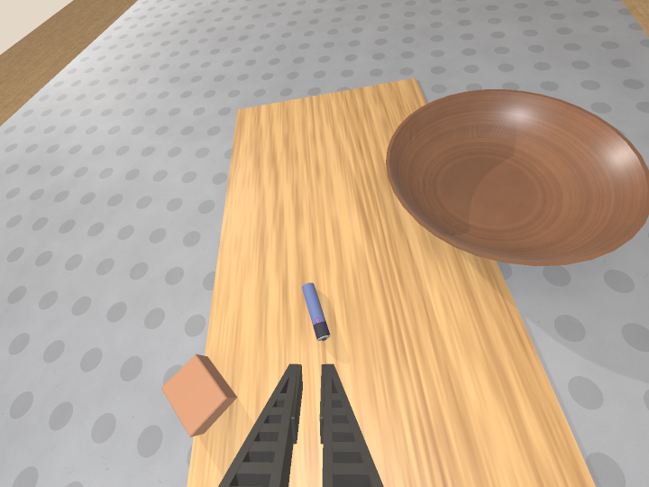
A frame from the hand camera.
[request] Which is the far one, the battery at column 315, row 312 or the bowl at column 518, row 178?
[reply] bowl
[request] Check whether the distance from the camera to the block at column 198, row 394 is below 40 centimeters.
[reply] yes
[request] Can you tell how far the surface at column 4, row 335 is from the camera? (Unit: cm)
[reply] 24.2
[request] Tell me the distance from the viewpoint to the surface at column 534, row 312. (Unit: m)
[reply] 0.193
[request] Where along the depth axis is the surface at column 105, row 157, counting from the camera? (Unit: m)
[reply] 0.352
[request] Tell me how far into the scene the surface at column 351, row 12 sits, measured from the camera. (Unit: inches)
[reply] 18.1
